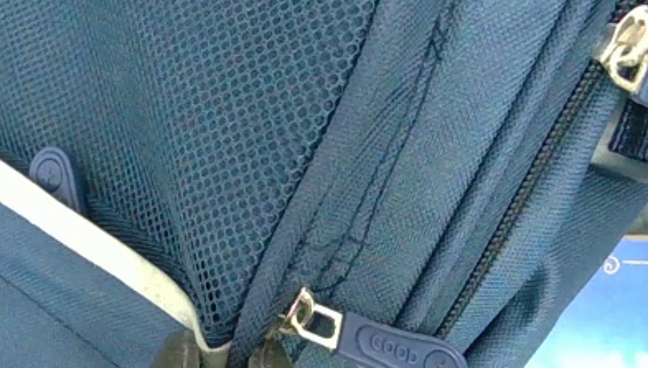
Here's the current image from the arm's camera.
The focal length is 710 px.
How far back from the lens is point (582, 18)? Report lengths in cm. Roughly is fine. ~15 centimeters
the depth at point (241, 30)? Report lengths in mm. ~148 millimeters
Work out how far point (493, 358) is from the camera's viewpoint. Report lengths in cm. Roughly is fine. ~16 centimeters
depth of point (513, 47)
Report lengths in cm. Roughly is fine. ~14 centimeters
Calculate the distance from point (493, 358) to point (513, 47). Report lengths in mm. ~69 millimeters
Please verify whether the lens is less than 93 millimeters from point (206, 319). no
